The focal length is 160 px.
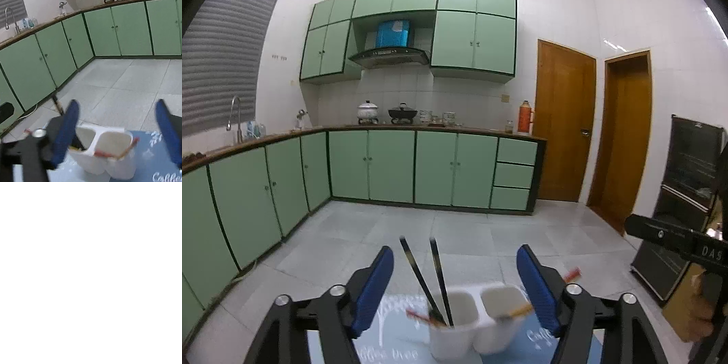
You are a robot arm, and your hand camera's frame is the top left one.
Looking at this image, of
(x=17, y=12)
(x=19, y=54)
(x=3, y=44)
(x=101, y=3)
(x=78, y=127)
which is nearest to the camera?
(x=78, y=127)

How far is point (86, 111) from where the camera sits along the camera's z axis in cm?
144.5

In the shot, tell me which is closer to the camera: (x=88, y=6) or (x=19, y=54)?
(x=19, y=54)

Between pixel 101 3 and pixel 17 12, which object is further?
pixel 101 3

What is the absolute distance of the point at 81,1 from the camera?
2.54m

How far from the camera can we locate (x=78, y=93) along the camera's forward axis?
1.75 metres

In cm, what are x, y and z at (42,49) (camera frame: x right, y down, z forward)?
(-54.0, -43.6, 165.3)

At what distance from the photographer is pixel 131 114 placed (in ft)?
4.07

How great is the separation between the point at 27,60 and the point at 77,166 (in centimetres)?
138.0

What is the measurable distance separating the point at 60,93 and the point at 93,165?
1.57 metres

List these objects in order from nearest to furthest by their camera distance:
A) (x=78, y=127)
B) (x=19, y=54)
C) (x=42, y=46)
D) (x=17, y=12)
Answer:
(x=78, y=127) < (x=19, y=54) < (x=42, y=46) < (x=17, y=12)

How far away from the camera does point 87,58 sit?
7.567 ft

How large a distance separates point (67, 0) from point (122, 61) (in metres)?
1.50

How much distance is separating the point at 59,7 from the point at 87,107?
71.45 inches

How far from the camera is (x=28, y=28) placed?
1981mm

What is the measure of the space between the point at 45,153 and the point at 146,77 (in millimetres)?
1648

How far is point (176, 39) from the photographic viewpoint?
1.54 m

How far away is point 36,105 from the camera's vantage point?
1726mm

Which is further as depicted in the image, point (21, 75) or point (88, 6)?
point (88, 6)

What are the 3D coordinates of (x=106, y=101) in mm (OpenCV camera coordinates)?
(145, 97, 1480)

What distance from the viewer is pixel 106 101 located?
1.48 meters

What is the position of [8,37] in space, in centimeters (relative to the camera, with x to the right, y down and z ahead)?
(-112.8, -64.7, 181.7)

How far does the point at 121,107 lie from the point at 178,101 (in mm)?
489
